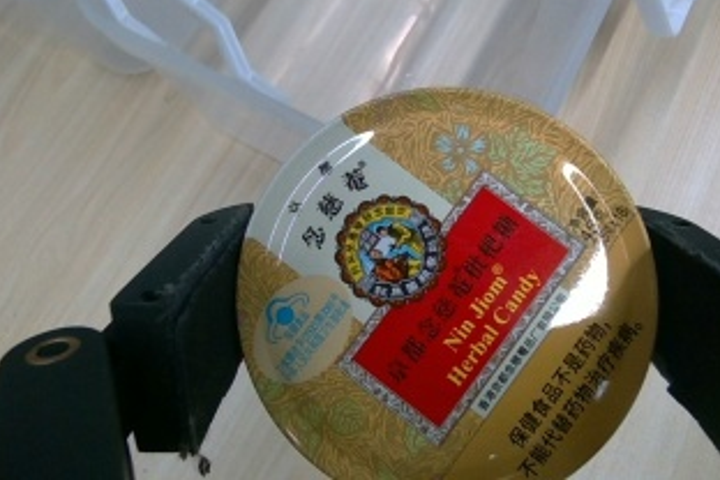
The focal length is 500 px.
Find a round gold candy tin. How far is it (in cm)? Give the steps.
Position in the image: (448, 289)
Edge pixels: (241, 285), (654, 285)
Apparent size = 654 - 241 = 413 px
Real size ≈ 6.7 cm
Distance = focal length · real size / apparent size = 500 · 6.7 / 413 = 8.1 cm
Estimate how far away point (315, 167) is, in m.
0.08
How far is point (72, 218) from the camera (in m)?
0.27
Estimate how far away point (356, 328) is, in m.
0.08
